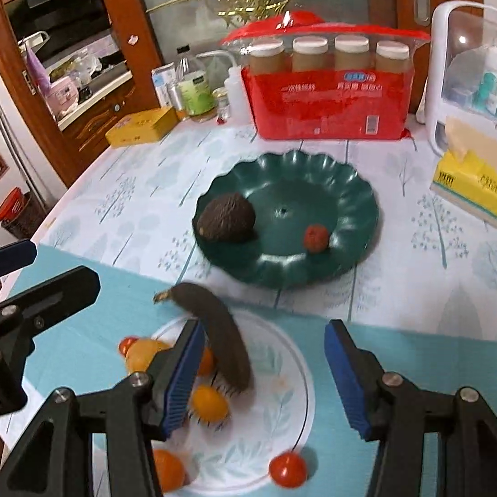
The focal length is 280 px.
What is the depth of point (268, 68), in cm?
36.1
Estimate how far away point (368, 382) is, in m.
0.076
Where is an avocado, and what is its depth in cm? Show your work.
Location: (226, 218)
Opposite edges: (199, 217), (255, 217)
Span in the image = 255 − 199 = 56 px
True span ≈ 6.9 cm
Depth = focal length × true span / span in the image = 280 × 6.9 / 56 = 34.5 cm
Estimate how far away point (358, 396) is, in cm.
7.5
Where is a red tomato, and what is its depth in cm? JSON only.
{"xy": [289, 471], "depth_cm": 17.3}
